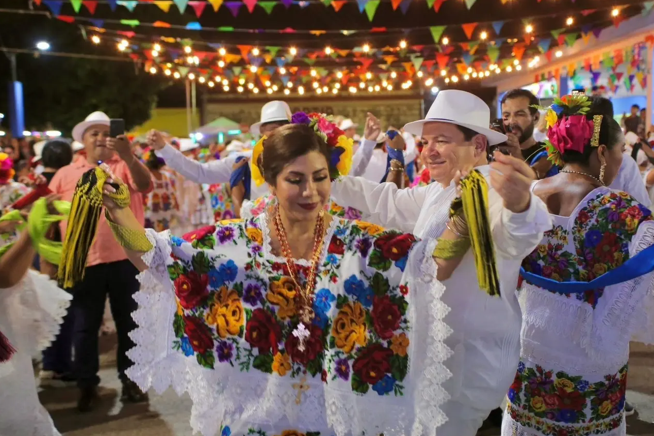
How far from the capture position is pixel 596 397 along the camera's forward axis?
2638mm

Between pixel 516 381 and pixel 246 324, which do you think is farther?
pixel 516 381

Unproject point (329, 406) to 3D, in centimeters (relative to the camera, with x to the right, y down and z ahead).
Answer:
(1, 65, 213)

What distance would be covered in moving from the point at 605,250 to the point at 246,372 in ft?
5.03

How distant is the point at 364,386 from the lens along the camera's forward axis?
6.94 feet

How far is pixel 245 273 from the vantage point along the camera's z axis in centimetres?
227

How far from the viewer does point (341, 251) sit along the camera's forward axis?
222 centimetres

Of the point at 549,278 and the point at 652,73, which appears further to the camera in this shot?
the point at 652,73

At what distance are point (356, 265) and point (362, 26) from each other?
15784mm

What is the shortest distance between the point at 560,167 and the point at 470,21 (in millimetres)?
12029

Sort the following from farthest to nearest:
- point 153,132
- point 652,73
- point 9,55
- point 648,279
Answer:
point 9,55 > point 652,73 > point 153,132 > point 648,279

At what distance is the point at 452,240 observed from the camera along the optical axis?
6.59 ft

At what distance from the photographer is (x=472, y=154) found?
2.74m

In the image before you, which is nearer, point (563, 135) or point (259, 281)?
point (259, 281)

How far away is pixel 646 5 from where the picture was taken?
10.7 meters

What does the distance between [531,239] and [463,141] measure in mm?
899

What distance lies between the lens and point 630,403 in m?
4.32

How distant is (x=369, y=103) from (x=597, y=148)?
1074 inches

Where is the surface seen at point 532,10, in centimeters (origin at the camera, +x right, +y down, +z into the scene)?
(408, -414, 1217)

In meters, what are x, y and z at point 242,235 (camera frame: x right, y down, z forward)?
(-0.32, 0.07, 2.33)

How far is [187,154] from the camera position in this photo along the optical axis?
544 inches

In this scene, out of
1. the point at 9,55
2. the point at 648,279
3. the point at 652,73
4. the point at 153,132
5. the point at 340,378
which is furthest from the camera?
the point at 9,55

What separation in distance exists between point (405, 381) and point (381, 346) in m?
0.14
